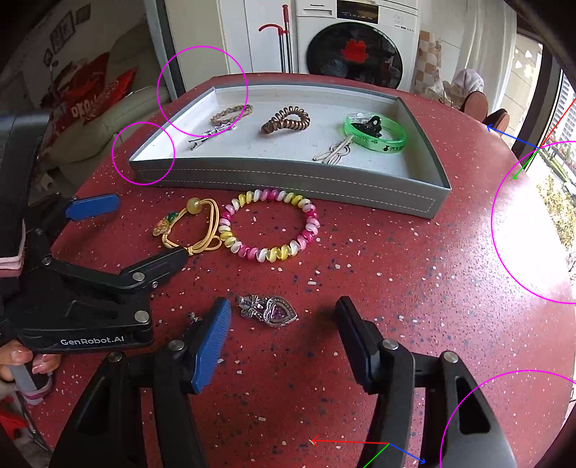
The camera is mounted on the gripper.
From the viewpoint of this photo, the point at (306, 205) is 159 millimetres away.
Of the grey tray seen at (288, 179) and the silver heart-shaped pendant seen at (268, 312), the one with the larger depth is the grey tray.
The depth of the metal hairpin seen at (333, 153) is 195 millimetres.
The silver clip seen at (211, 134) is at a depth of 231 millimetres.
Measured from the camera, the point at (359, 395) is 97 millimetres away.
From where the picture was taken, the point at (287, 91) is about 269 millimetres away.
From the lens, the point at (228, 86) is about 278 millimetres away.
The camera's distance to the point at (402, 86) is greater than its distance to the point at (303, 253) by 661 millimetres.
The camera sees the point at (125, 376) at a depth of 54 millimetres.
